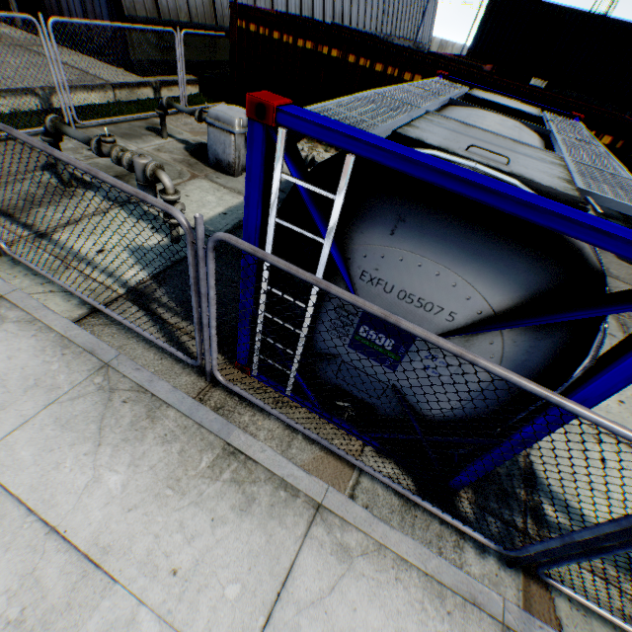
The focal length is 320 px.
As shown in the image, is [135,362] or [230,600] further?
[135,362]

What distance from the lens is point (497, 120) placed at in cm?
379

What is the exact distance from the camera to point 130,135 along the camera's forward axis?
8.60 meters

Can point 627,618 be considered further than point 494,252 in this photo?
Yes

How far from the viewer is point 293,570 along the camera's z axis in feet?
9.14

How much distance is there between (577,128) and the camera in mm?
4914

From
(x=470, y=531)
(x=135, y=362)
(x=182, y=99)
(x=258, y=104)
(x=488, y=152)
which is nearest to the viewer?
(x=258, y=104)

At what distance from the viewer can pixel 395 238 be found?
227 centimetres

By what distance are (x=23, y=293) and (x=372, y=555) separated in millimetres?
5320

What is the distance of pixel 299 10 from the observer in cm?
1736

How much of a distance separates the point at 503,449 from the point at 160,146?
392 inches

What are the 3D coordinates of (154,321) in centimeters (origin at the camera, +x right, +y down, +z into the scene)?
(-224, 8, 438)

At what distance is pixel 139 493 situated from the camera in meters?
2.96

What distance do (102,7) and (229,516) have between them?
15.7m

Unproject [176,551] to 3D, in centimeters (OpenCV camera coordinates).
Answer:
(-120, 202, 271)

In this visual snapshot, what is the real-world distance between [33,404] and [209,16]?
1602cm

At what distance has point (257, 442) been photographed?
3500mm

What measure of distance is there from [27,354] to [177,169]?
574 cm

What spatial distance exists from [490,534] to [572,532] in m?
0.75

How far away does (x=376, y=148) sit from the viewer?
189 cm

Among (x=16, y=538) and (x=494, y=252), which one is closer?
(x=494, y=252)

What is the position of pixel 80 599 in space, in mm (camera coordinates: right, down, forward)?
(-1792, 2160, 2404)

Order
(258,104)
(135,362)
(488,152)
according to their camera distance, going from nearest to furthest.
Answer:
(258,104)
(488,152)
(135,362)
